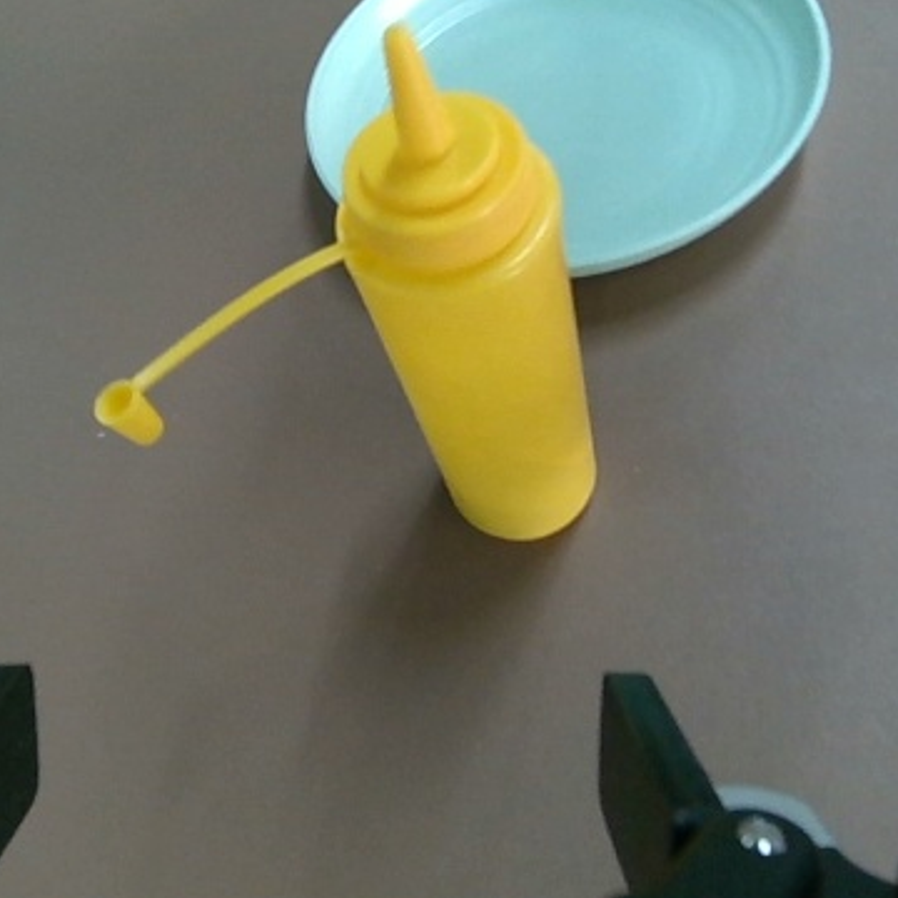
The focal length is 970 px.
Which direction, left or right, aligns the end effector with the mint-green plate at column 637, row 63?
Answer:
Right
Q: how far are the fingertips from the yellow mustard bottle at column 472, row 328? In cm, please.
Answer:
7.8 cm
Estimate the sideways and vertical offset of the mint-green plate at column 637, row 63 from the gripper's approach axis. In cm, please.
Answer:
Right by 11.3 cm; up by 14.5 cm
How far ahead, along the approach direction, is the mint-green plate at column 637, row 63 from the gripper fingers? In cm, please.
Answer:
24.3 cm
